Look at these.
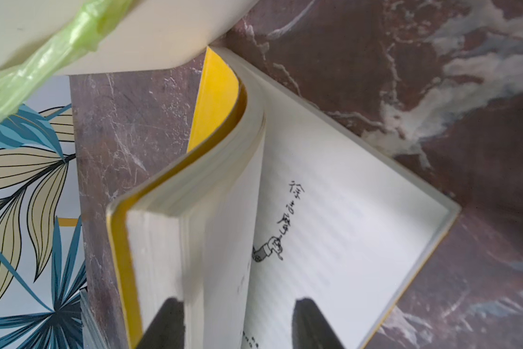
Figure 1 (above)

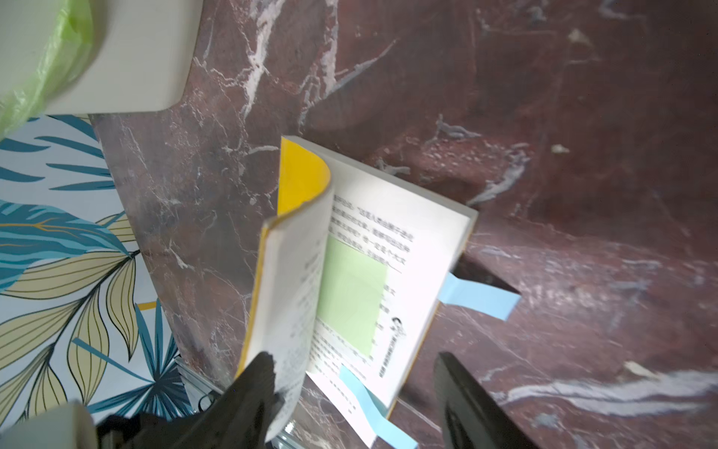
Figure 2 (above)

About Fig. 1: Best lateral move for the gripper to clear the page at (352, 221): left.
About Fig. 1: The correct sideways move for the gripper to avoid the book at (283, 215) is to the left.
